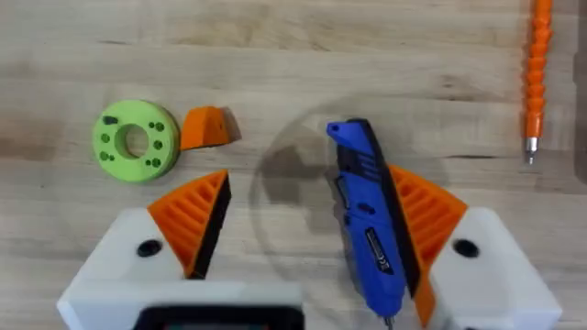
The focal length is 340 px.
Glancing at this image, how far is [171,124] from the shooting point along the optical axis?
357 mm

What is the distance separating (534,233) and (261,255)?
297 millimetres

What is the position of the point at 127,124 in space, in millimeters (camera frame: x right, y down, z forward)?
(-181, -38, 356)

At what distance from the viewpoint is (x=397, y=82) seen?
356 millimetres

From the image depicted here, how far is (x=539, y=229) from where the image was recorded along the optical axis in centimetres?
36.0

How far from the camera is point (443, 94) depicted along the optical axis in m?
0.354

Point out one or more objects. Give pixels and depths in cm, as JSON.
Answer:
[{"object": "screwdriver", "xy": [368, 220], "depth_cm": 32.7}]

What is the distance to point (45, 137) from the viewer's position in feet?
1.247

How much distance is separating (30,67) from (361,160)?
379 mm

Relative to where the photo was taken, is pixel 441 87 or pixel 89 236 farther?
pixel 89 236

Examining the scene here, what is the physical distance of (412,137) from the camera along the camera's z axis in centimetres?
35.9

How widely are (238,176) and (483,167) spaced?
10.41 inches

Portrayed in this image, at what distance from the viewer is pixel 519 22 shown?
1.132 feet

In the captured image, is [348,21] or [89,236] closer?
[348,21]

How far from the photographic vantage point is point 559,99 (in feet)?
1.145

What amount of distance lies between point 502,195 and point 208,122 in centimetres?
31.4

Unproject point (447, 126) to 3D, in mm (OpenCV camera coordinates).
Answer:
(159, -35, 357)
